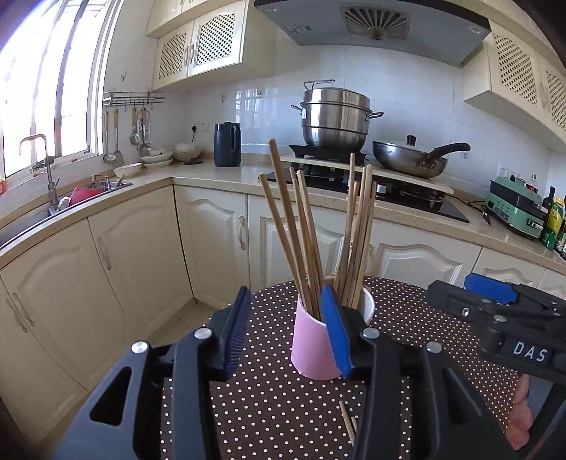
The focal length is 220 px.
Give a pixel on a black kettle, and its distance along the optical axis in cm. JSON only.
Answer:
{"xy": [227, 144], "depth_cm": 99.3}

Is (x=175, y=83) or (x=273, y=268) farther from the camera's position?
(x=175, y=83)

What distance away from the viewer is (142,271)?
0.805 metres

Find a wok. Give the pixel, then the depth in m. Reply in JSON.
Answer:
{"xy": [410, 159], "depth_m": 0.620}

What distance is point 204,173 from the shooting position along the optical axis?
0.892 meters

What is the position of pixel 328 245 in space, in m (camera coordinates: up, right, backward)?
(-0.029, 0.141, -0.703)

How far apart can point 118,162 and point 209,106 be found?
0.730m

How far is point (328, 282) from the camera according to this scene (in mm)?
247

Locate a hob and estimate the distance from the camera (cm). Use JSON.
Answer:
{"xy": [389, 198], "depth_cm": 66.1}

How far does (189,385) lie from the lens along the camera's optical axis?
5.0 centimetres

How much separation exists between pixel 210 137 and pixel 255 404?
1569 mm

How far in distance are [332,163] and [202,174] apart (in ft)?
1.794

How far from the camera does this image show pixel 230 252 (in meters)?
0.903

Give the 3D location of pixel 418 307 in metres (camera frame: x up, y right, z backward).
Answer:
(-0.135, 0.256, -0.345)

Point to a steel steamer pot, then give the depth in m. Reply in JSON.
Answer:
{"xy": [334, 120], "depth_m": 0.706}

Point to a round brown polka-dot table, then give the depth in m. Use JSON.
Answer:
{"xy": [283, 407], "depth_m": 0.194}

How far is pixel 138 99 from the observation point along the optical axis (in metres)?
0.957

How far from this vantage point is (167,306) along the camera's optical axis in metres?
0.984

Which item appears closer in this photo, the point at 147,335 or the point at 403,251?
the point at 403,251

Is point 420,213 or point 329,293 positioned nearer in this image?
point 329,293

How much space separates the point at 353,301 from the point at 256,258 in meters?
0.650

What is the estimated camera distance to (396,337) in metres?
0.285

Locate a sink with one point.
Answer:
(26, 226)
